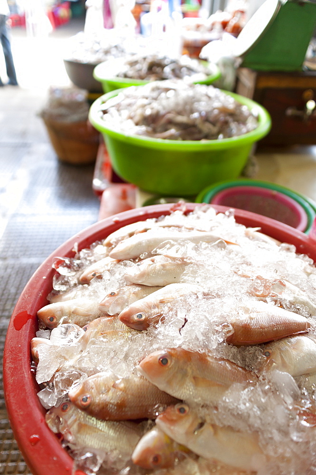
the green plastic bucket at (178, 154) depth (from camera):
95 cm.
the pile of fish at (177, 111) depth (from camera):
109 cm.
the surface at (148, 395) depth (from camera):
56 cm.
the red tilapia fish at (193, 374) depth (from camera):
55 cm.
the pink plastic bowl at (264, 204) depth (from camera):
102 cm.
the surface at (146, 395) depth (from camera):
56 cm.
the surface at (184, 170) distance from lens:
99 cm.
